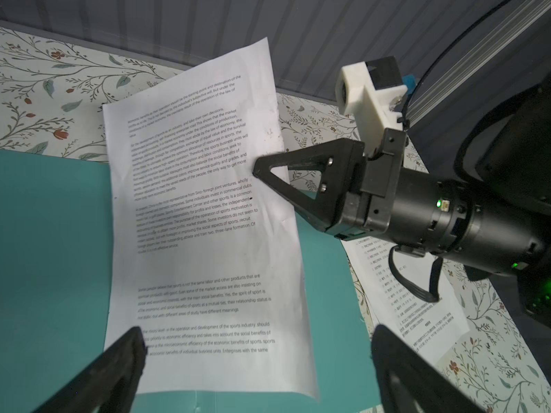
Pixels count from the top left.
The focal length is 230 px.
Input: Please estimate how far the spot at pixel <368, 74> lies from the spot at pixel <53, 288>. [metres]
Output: ~0.355 metres
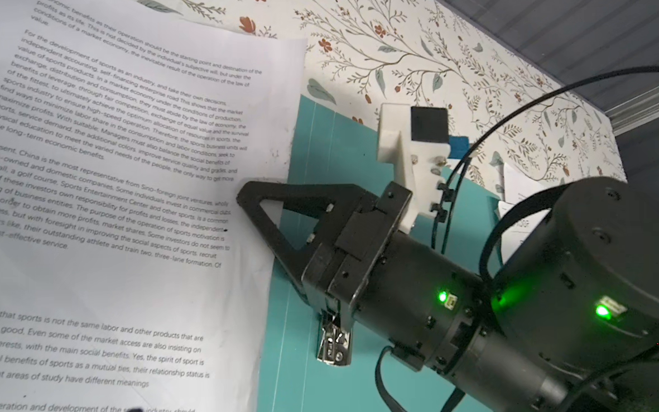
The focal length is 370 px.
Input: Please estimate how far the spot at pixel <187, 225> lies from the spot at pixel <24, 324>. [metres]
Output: ~0.096 metres
